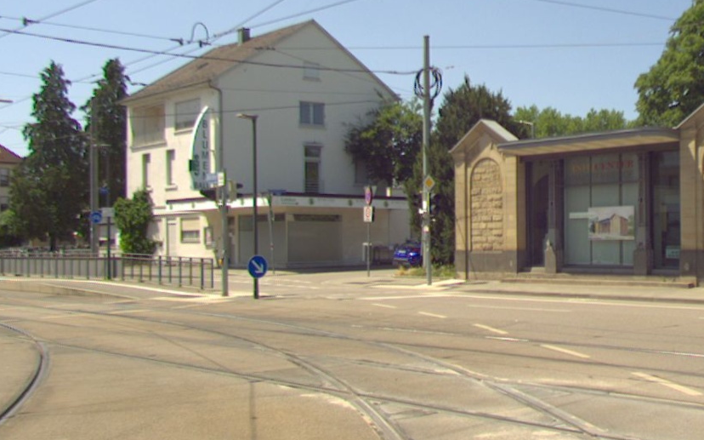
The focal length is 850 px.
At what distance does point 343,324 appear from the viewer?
14.6 meters

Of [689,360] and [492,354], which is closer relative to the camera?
[689,360]

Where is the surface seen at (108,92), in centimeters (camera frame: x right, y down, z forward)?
(-1975, -1032, 7624)

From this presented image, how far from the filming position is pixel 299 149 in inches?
1991

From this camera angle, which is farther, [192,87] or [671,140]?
[192,87]

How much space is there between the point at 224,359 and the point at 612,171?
18.0m

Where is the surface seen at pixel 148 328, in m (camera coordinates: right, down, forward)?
(-3.35, 1.78, 15.34)

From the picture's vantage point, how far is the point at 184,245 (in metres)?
51.3

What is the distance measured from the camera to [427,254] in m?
32.3

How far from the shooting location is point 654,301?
58.8ft

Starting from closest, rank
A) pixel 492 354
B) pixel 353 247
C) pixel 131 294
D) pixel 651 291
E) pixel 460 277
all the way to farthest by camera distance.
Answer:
pixel 492 354 → pixel 651 291 → pixel 131 294 → pixel 460 277 → pixel 353 247

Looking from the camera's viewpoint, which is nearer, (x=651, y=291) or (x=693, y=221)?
(x=651, y=291)

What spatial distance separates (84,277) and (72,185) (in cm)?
4293

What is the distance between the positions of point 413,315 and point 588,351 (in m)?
6.12

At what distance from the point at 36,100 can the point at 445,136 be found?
166ft

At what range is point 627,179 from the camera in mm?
25151

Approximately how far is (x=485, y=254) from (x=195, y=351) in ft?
60.7

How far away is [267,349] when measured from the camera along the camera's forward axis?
37.2ft

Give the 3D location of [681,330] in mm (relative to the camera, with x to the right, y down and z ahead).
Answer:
(4679, 1543, 11491)

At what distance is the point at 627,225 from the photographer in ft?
81.6

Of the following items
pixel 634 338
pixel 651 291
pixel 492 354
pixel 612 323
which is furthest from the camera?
pixel 651 291

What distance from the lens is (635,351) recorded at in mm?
9792

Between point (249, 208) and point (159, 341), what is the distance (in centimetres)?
3337
